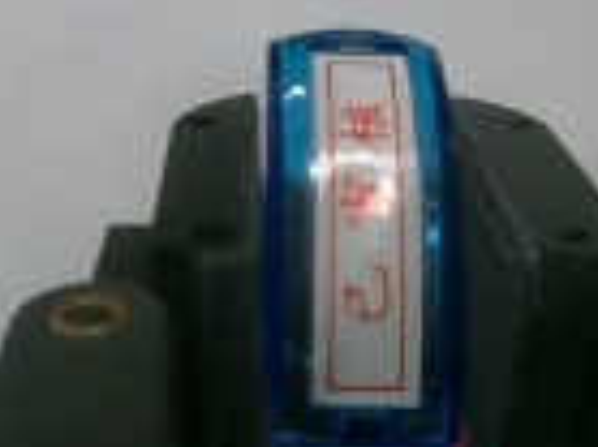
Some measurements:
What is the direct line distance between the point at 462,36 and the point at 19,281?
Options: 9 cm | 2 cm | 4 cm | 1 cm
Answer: 9 cm
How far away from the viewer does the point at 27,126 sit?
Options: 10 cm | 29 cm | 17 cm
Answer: 17 cm
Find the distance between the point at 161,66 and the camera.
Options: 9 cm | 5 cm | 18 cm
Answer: 18 cm
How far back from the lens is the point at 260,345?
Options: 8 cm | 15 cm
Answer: 8 cm
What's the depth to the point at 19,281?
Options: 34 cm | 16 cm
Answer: 16 cm
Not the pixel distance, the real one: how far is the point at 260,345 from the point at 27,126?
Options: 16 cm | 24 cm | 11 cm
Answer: 11 cm
